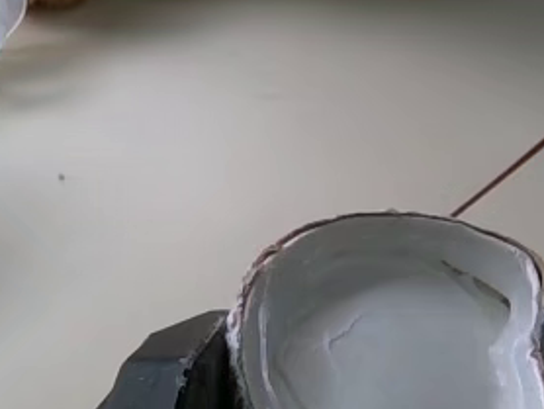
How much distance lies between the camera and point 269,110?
0.297 metres

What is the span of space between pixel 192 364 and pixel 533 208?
0.642 feet

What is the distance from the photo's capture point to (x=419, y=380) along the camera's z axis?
0.097m

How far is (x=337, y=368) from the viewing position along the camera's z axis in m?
0.097

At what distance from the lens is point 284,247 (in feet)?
0.350

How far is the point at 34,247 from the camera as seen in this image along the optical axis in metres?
0.237

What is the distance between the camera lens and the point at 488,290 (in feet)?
0.360

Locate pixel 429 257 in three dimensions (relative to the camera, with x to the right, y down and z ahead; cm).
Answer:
(2.3, 0.8, 11.3)

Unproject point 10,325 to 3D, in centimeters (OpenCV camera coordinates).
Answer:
(-7.1, 3.3, 21.2)

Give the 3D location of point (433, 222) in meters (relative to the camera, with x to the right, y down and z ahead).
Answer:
(0.024, 0.003, 0.114)

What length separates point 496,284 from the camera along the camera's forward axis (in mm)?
110

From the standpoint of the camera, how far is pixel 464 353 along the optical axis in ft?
0.332

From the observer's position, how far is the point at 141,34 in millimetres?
339

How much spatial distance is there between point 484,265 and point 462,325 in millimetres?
11
